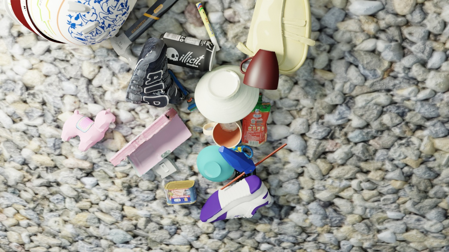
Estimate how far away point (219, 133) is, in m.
0.872
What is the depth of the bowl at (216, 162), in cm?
97.6
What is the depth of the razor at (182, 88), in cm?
92.8
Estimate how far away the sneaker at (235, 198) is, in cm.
101.6
